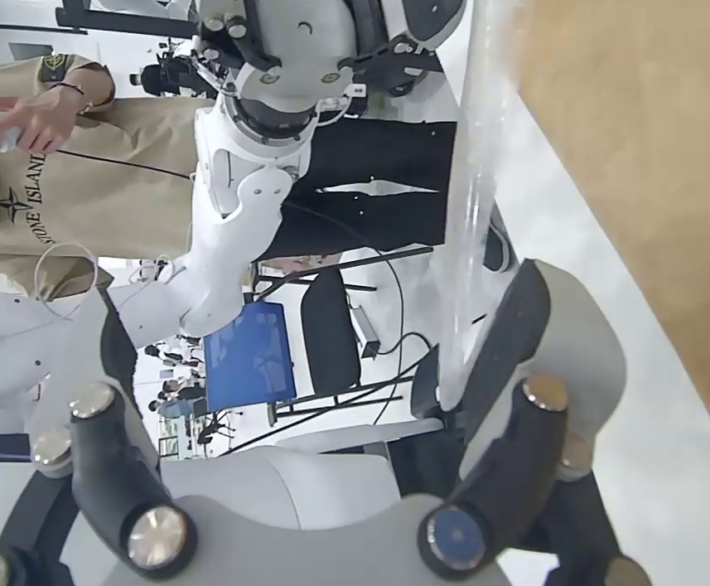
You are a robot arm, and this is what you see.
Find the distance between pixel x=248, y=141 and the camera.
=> around 29.4 cm
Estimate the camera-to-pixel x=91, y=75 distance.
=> around 64.2 cm
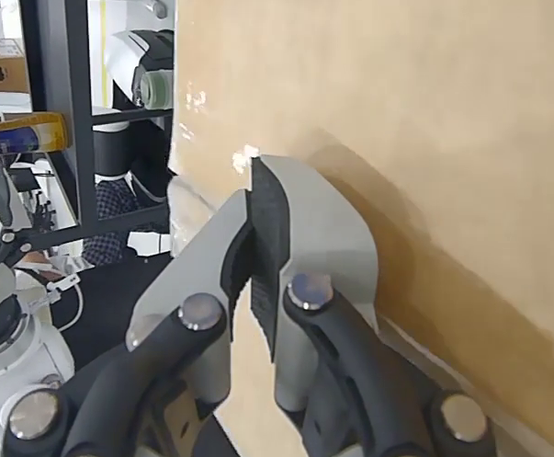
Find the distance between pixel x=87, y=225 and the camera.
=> around 66.1 cm
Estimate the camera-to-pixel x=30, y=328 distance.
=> around 40.7 cm
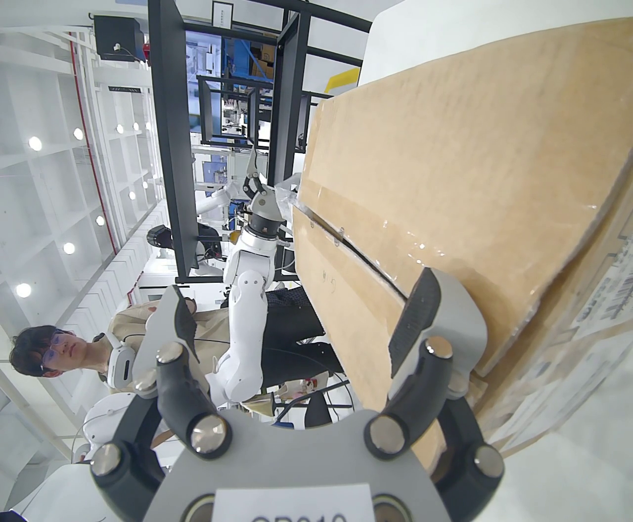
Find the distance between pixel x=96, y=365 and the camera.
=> around 87.0 cm
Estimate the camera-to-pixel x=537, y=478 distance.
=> around 19.8 cm
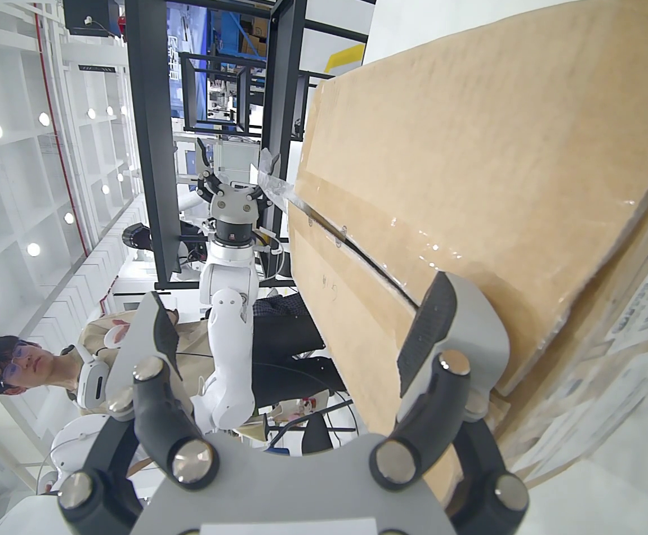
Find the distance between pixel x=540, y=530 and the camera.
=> around 23.7 cm
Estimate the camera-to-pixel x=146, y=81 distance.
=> around 56.6 cm
